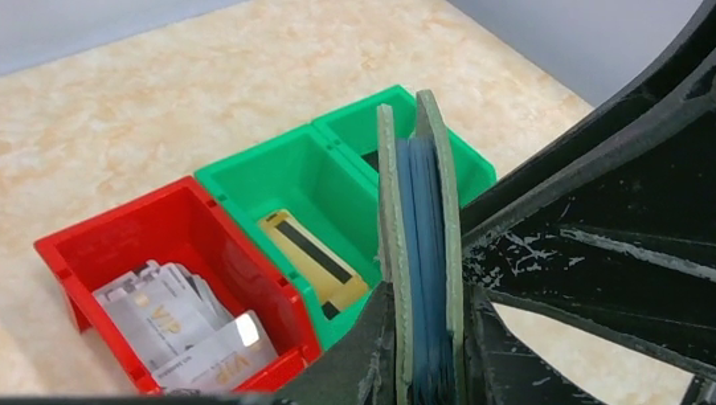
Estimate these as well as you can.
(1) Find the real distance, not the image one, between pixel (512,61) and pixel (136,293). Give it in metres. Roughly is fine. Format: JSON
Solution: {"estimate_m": 0.61}
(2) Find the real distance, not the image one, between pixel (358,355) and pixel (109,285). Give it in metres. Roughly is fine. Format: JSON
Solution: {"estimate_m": 0.42}
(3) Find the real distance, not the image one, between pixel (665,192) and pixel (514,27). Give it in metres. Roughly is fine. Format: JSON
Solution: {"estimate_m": 0.87}
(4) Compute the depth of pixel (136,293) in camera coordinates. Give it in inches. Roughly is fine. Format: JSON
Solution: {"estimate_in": 18}
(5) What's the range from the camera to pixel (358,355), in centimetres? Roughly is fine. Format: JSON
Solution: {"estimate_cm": 10}
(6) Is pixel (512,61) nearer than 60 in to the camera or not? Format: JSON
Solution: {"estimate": true}
